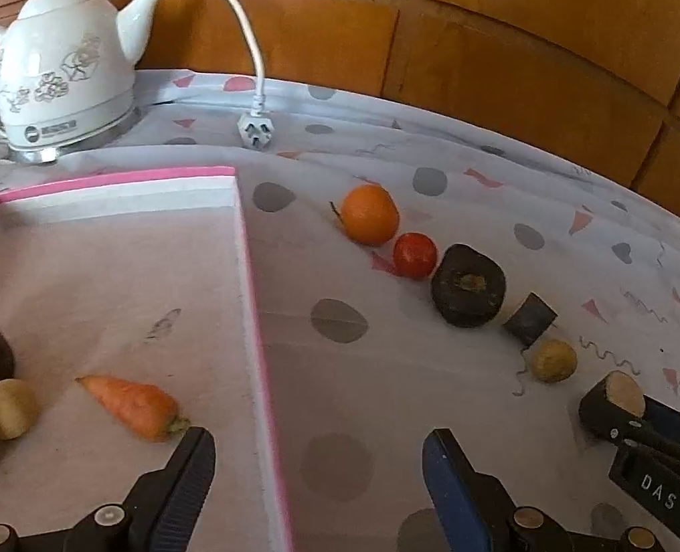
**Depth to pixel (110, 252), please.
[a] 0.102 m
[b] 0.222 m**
[b] 0.222 m

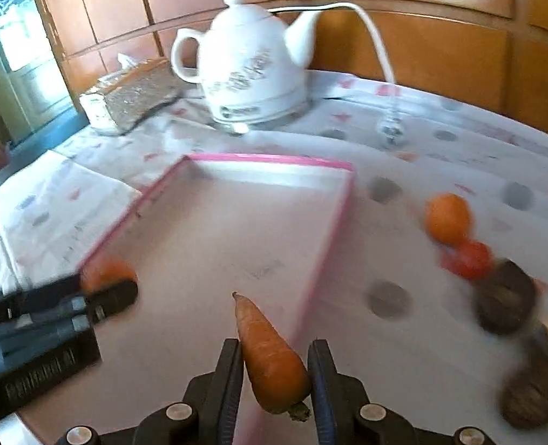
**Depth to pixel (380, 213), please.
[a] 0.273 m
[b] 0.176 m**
[a] 0.273 m

